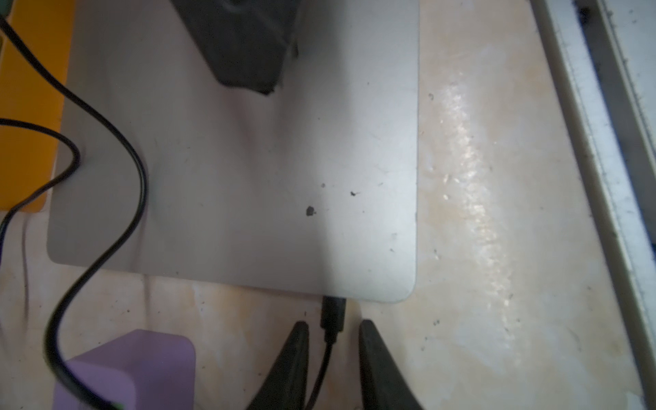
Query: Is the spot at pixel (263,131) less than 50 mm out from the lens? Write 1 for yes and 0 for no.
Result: 0
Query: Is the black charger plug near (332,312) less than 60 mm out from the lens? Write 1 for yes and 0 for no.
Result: 0
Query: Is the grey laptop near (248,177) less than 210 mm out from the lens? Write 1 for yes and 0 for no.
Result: 1
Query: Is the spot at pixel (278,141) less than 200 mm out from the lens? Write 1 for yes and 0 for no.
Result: 1
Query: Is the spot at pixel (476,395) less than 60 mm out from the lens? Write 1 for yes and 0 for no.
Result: 0
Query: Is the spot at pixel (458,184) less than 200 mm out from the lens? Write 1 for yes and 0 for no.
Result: 1
